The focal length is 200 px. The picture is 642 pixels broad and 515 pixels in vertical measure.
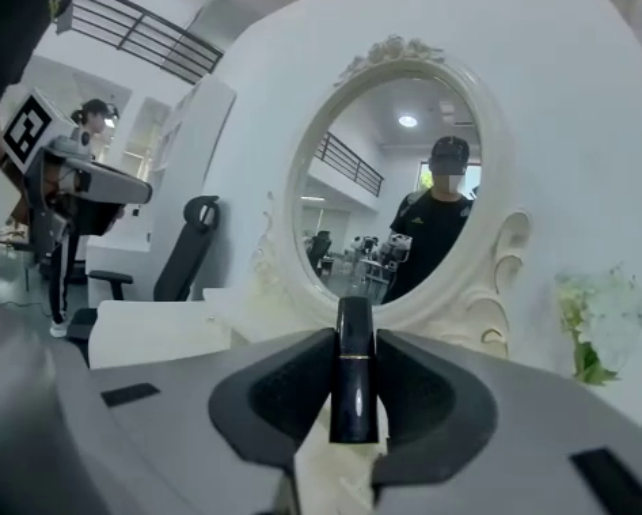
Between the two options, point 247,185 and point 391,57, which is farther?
point 247,185

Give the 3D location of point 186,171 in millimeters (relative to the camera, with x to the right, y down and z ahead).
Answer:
(-857, -503, 1139)

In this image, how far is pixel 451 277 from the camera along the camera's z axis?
268 millimetres

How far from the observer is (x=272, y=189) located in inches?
25.57

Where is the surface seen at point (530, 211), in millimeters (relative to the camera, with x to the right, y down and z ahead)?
(302, -60, 201)

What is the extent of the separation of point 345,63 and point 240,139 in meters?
0.652

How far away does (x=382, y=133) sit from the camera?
0.421 m

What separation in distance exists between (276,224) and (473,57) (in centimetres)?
63.4

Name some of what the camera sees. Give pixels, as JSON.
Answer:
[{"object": "slim dark lipstick tube", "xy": [352, 373]}]

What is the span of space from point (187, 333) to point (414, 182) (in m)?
0.663

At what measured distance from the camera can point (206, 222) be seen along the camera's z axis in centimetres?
93.8

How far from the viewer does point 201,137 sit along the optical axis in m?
1.132

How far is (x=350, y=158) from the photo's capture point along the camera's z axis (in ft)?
1.572

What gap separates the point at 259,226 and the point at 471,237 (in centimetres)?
61.0

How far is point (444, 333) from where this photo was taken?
0.274 meters

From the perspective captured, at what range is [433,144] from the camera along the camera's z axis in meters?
0.334

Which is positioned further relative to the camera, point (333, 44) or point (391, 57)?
point (333, 44)
